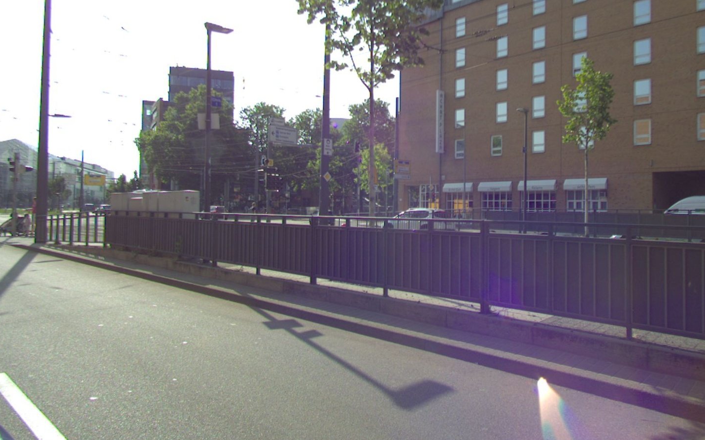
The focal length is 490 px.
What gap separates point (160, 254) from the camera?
10814 millimetres

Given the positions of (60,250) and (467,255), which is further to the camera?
(60,250)

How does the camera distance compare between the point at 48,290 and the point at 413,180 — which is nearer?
the point at 48,290

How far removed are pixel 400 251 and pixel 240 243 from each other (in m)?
3.58

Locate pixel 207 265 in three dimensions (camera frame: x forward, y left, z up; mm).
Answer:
(9601, 2738, -830)

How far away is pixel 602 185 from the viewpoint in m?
34.3

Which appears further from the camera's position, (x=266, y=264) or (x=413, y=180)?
(x=413, y=180)

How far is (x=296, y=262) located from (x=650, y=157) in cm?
3295

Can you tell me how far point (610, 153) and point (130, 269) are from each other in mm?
33485

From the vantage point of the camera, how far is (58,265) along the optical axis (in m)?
12.6

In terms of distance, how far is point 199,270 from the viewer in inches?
364

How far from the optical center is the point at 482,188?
4195 centimetres

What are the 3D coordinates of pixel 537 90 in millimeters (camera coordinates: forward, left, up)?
(38212, -14970, 10146)

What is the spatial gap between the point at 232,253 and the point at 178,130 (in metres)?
77.8

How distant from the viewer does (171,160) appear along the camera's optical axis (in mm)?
79038

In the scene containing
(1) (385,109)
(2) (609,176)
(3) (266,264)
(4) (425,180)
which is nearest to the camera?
(3) (266,264)

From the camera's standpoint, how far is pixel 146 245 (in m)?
11.4

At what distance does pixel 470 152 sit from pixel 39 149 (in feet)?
109

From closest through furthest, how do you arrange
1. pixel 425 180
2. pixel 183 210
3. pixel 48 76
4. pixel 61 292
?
pixel 61 292 < pixel 183 210 < pixel 48 76 < pixel 425 180

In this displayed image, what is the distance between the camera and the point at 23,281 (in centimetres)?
999

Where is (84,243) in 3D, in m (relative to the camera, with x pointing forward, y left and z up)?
(14.45, 7.50, -0.63)

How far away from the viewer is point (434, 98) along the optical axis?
152ft

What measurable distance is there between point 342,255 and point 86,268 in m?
8.00
